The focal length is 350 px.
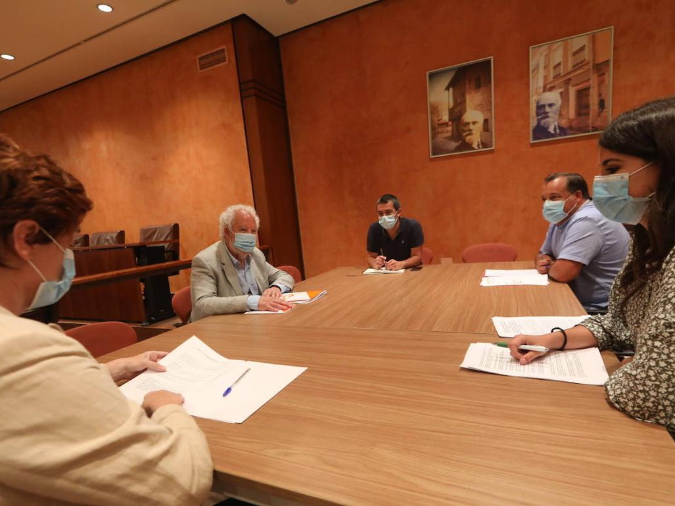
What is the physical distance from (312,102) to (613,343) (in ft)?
14.0

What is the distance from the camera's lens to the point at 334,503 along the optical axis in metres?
0.55

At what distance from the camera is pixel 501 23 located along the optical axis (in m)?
3.53

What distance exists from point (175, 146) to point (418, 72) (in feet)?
10.7

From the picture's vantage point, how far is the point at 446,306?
157cm

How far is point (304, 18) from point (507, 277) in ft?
12.6

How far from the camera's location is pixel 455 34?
3.72m

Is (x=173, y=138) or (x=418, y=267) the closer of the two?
(x=418, y=267)

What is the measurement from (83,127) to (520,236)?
21.1 feet

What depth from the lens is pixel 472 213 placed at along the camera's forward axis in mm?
3932

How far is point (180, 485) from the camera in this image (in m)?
0.57

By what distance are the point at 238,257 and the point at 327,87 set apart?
3067 millimetres

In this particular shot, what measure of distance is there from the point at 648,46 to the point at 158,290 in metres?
5.60

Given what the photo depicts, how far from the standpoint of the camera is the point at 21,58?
15.1ft

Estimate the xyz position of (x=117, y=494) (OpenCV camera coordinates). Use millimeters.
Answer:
(-317, 351, 521)

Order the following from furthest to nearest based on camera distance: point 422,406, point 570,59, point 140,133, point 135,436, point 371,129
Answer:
point 140,133 → point 371,129 → point 570,59 → point 422,406 → point 135,436

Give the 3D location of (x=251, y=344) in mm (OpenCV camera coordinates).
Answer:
(-317, 339, 1321)

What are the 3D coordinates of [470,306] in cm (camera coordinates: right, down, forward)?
(59, 24, 154)

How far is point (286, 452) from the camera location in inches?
27.0

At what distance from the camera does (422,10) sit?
380cm

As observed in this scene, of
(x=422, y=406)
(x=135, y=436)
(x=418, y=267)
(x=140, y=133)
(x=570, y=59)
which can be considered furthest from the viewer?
(x=140, y=133)

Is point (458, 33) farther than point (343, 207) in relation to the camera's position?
No

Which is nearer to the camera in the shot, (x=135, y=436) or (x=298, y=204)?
(x=135, y=436)
